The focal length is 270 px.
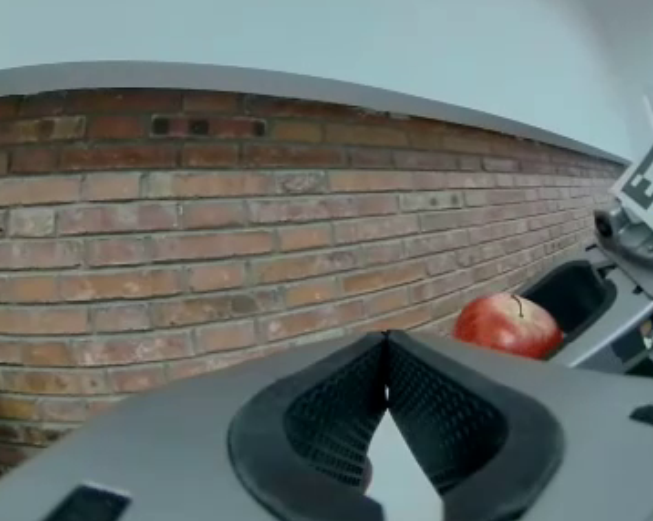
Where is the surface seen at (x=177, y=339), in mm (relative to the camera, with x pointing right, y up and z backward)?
(-282, -155, -514)

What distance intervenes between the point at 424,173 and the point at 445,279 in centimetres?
30.6

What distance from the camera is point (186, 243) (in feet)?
1.679

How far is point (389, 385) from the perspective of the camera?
0.355ft

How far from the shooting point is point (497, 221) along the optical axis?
2.639ft

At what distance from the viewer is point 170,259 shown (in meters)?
0.504

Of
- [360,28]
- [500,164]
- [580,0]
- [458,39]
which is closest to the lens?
[360,28]

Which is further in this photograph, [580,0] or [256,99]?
[580,0]

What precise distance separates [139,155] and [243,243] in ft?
0.859

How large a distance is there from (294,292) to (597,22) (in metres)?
3.882

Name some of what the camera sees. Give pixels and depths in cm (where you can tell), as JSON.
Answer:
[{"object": "apple", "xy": [509, 325], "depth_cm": 14.5}, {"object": "brick wall", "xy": [81, 219]}]

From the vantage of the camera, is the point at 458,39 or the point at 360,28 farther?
the point at 458,39

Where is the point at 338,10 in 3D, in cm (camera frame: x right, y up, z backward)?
(0.0, 50.9, -42.5)

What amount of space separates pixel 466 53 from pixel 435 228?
52.0 cm

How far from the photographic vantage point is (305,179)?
579 millimetres

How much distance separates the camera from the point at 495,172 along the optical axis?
796 millimetres

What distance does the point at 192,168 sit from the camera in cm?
50.4

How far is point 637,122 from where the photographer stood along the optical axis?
54.21 inches
